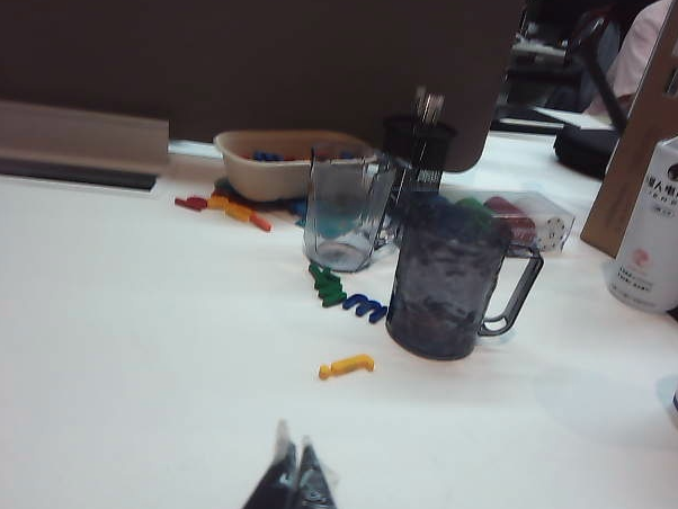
Prompt: what is distance between the dark smoky mug at (445, 283) and pixel (345, 396)
Roughly is fine. Answer in a sentence.
Response: The Euclidean distance from the dark smoky mug at (445, 283) to pixel (345, 396) measures 0.10 m.

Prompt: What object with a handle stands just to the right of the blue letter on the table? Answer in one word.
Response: Mug

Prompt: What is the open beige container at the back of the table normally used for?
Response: It is normally used for holding or storing small items.

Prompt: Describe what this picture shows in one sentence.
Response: A gripper's tips point toward a white table holding two see-through mugs, scattered colourful plastic letters, a beige container and a few other items, with a dark panel behind.

